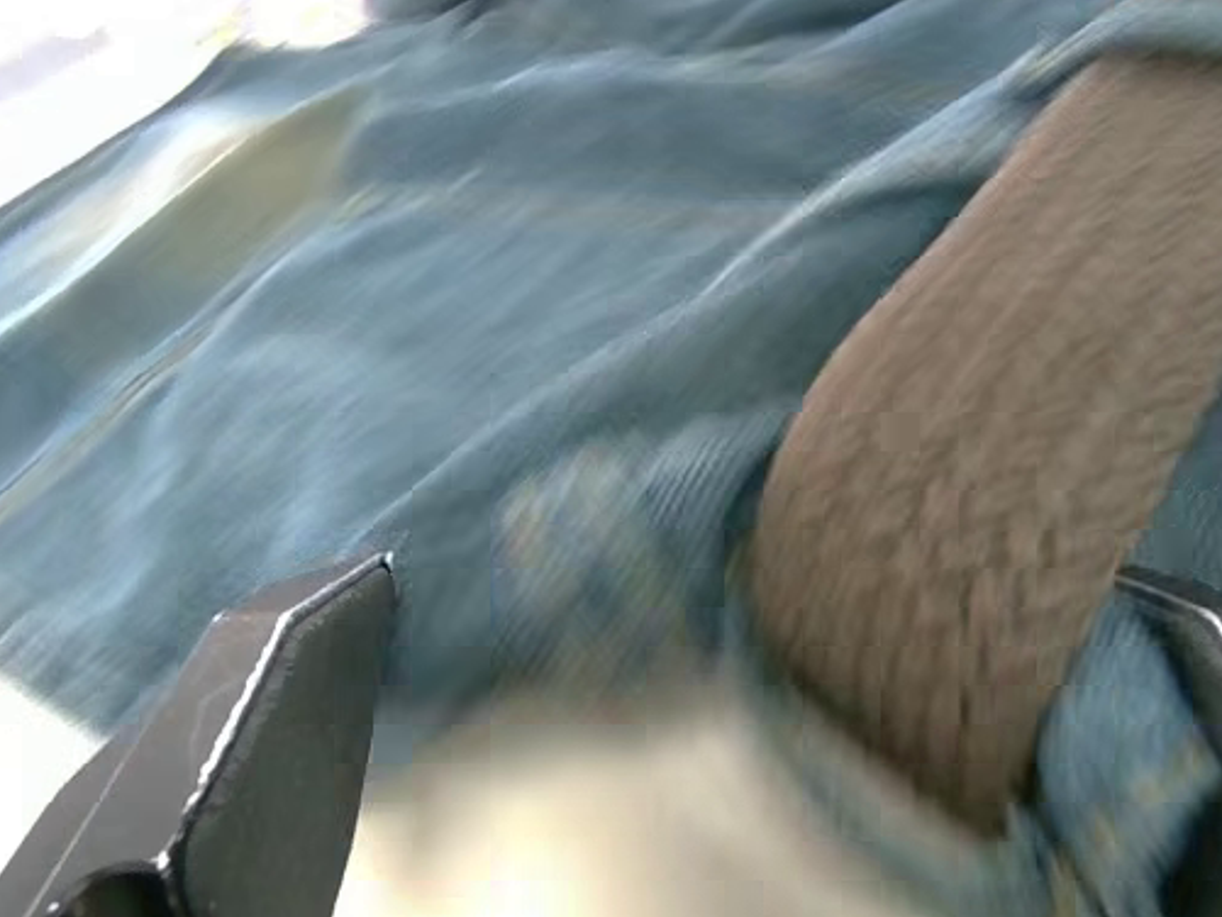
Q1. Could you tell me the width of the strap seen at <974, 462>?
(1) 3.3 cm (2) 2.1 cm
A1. (1) 3.3 cm

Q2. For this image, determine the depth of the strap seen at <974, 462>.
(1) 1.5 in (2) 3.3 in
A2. (2) 3.3 in

